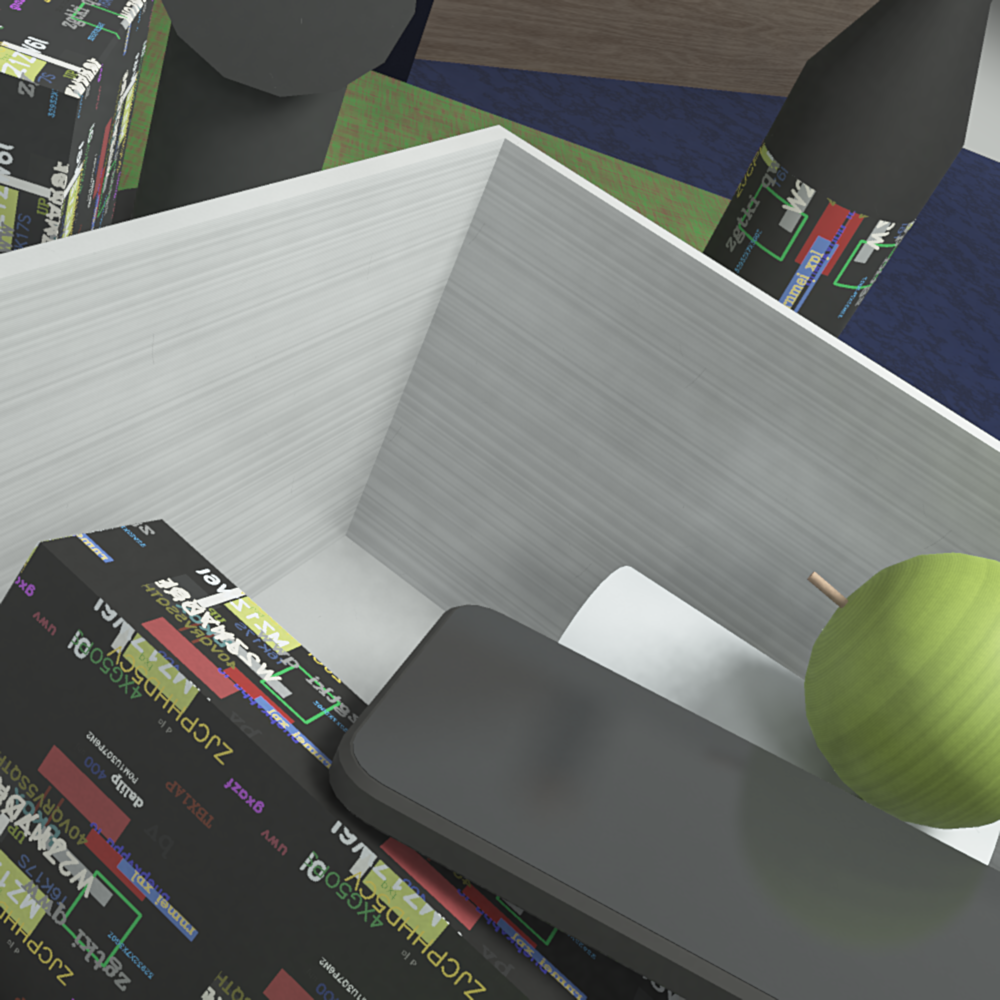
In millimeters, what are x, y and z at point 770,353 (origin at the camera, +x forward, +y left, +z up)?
(331, -77, 42)

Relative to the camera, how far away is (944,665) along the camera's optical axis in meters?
0.238

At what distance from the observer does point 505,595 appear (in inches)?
16.36

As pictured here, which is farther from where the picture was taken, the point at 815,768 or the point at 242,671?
the point at 815,768

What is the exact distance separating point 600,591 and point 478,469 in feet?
0.341

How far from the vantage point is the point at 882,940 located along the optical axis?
205 millimetres

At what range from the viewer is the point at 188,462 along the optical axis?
0.304 metres

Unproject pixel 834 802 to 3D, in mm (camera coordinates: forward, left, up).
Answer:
(240, -69, -62)

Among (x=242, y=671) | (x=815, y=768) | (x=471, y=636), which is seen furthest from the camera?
(x=815, y=768)

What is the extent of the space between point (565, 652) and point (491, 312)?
0.506 feet

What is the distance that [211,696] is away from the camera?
196 millimetres

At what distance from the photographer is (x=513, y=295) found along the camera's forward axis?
0.366 metres

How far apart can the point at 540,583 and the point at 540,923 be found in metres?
0.210

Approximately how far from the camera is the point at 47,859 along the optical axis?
0.686ft

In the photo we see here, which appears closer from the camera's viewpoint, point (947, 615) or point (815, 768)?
point (947, 615)

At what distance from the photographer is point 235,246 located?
261 millimetres

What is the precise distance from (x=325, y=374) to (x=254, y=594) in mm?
98

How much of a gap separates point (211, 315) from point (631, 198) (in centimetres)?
60.7

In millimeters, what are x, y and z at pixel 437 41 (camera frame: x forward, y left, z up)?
(3284, 176, 1294)

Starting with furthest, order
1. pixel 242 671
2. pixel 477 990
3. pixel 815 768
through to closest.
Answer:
pixel 815 768
pixel 242 671
pixel 477 990

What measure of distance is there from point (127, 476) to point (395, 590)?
163mm

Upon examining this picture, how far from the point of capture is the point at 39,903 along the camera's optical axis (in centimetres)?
21.1

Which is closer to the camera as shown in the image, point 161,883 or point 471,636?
point 161,883
